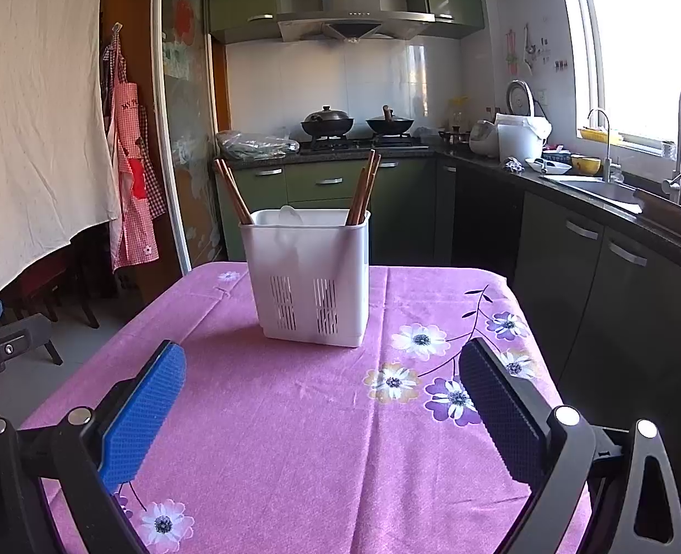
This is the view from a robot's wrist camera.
Distance of the spot at (274, 374) relative to the spot at (420, 248) in centimeters?
=> 182.9
Distance of the spot at (263, 539) relative to the spot at (375, 89) in centimeters?
=> 245.5
Distance of the spot at (41, 246) relative to the spot at (542, 12) in centimeters?
=> 247.8
